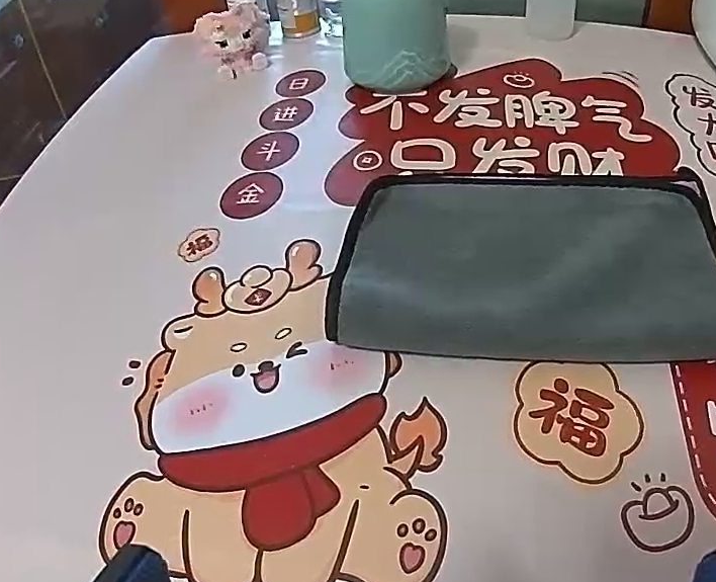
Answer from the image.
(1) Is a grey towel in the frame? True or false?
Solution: true
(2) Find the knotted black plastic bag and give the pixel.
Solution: knotted black plastic bag not found
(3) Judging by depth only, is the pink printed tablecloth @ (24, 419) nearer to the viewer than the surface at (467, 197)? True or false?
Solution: true
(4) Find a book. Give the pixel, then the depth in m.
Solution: no book visible
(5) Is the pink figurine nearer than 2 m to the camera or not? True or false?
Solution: true
